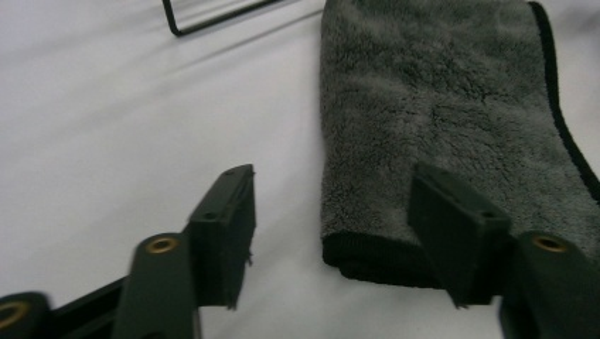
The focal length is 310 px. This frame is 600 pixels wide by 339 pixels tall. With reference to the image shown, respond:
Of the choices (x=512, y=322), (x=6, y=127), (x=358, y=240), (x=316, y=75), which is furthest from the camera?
(x=316, y=75)

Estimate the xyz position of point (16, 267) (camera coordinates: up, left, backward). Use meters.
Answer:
(-0.039, 0.112, -0.120)

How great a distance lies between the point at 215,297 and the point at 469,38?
0.223m

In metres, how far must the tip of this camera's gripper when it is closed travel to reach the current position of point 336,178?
0.028

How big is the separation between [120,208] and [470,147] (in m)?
0.173

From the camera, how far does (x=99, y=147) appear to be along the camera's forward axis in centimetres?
15.0

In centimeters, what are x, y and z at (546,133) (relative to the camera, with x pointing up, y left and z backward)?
(2.1, -14.1, -17.4)

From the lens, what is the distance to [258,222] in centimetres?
14.4

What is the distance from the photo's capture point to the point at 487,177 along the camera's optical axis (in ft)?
0.499

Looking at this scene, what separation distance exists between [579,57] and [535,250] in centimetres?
29.3

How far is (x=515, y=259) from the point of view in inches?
2.55

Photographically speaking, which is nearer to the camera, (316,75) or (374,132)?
(374,132)

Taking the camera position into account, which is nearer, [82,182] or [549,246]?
[549,246]

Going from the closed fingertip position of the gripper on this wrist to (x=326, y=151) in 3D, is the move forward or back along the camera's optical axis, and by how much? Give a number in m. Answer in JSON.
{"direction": "forward", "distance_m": 0.042}

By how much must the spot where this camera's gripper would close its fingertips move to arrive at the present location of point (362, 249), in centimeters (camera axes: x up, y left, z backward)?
(-2.5, -1.6, -1.1)

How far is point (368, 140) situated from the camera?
0.150 metres

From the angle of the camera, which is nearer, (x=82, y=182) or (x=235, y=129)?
(x=82, y=182)

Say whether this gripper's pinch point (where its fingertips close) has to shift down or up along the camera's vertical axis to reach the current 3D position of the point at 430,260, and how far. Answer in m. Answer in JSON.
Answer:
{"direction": "down", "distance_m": 0.019}

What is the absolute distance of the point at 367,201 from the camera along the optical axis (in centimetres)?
13.2

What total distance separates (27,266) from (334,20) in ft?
0.668

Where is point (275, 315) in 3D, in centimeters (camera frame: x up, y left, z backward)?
(-6.0, 1.0, -12.6)

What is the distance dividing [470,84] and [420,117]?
0.168 feet

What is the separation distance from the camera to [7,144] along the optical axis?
0.144 meters

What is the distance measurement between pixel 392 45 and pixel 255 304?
0.165 meters

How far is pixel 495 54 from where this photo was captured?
0.664ft

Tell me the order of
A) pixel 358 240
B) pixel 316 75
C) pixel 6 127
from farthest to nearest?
pixel 316 75 > pixel 6 127 > pixel 358 240

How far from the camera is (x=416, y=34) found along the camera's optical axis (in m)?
0.199
